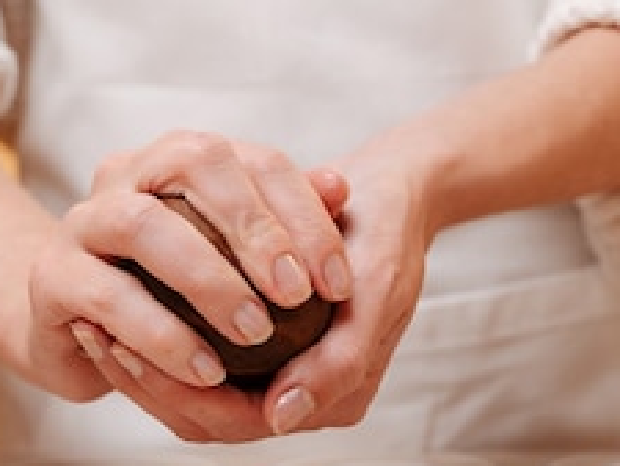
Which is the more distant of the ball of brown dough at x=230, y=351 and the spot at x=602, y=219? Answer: spot at x=602, y=219
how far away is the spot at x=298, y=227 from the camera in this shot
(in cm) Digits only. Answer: 103.0
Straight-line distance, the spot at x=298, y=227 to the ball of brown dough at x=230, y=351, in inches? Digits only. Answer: 1.9
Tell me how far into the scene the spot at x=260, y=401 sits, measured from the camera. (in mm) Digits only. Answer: 1060
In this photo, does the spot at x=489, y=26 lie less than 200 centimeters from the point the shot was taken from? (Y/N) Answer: Y
